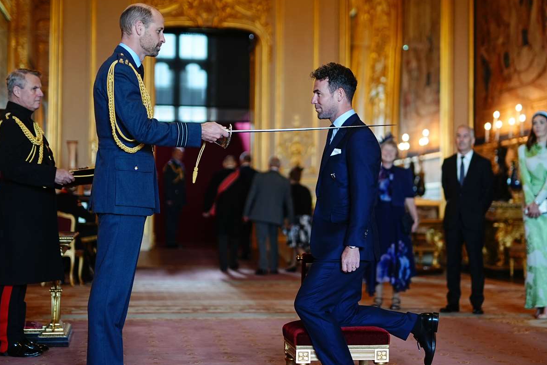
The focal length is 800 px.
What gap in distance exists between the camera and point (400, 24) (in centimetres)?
1330

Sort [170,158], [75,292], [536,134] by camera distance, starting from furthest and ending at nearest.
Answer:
1. [170,158]
2. [75,292]
3. [536,134]

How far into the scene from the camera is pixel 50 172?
423 centimetres

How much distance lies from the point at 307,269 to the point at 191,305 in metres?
2.94

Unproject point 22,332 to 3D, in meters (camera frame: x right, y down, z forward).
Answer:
(-1.40, 0.84, 4.53)

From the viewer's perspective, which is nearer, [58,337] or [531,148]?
[58,337]

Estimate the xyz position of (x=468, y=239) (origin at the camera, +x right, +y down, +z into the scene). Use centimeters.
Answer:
(161, 47, 661)

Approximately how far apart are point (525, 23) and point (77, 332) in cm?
798

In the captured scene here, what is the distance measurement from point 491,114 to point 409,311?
605cm

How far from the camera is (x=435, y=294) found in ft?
26.3

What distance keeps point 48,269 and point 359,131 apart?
6.44 feet

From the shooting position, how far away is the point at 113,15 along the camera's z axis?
39.4 feet

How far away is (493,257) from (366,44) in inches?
165

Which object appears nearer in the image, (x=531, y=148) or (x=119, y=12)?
(x=531, y=148)

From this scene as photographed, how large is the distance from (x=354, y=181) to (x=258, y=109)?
926 cm

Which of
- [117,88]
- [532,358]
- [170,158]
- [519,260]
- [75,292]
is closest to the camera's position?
[117,88]

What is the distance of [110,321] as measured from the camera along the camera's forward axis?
3.38 m

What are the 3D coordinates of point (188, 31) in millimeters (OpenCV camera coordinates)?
(-1334, -2367, 12644)

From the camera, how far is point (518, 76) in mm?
11065

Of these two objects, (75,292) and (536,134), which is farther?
(75,292)

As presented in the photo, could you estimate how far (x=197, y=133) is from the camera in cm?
337

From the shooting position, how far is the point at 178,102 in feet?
52.9

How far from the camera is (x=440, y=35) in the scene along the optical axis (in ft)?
41.9
